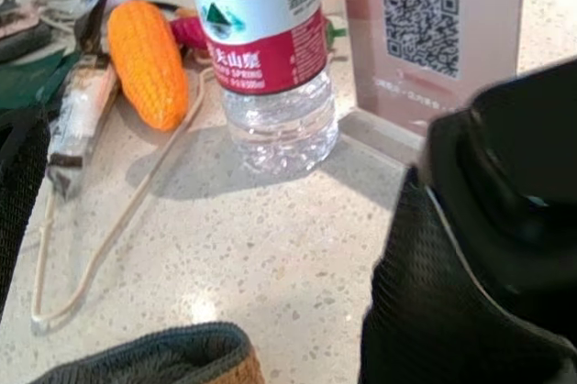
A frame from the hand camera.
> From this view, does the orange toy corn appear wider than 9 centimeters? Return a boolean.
False
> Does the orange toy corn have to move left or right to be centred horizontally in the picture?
Right
